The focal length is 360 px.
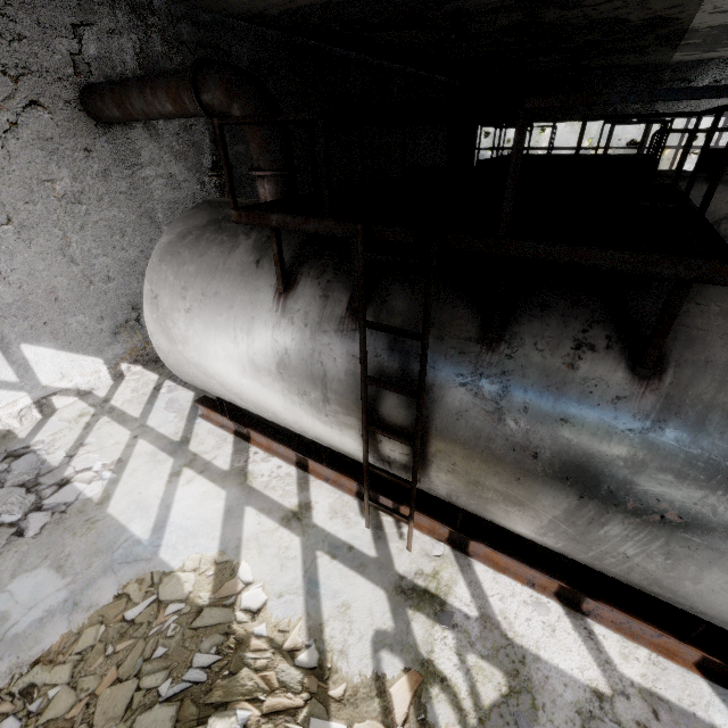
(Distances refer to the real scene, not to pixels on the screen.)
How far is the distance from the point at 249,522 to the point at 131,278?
6.08m

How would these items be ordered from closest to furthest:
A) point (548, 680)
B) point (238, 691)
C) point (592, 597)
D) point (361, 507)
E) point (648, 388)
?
point (648, 388) < point (238, 691) < point (548, 680) < point (592, 597) < point (361, 507)

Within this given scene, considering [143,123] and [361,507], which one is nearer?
[361,507]

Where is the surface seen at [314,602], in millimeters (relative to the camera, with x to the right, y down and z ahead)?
(-575, 2767, 4227)

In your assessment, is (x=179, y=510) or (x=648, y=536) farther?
(x=179, y=510)

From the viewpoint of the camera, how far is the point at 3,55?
5551 millimetres

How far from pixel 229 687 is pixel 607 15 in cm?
1434

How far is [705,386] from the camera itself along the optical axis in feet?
8.23

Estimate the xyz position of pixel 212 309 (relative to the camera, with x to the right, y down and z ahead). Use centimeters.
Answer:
(-201, -71, 482)

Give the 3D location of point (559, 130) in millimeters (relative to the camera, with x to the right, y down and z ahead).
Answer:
(19244, -23059, 35906)

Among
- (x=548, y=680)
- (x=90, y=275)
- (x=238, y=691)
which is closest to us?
(x=238, y=691)

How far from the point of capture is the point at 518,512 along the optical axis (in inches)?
136

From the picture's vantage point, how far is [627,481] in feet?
9.00

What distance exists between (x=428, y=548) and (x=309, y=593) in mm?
1569

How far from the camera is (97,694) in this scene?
11.3 feet

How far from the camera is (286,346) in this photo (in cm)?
425

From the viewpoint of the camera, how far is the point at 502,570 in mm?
4457

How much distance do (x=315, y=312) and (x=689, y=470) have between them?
3.43m

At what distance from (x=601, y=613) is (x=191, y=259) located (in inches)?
261

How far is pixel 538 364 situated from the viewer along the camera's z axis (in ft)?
9.77

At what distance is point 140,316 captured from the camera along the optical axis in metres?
8.34

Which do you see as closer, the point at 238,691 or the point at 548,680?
the point at 238,691

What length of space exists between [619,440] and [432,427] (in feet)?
4.82
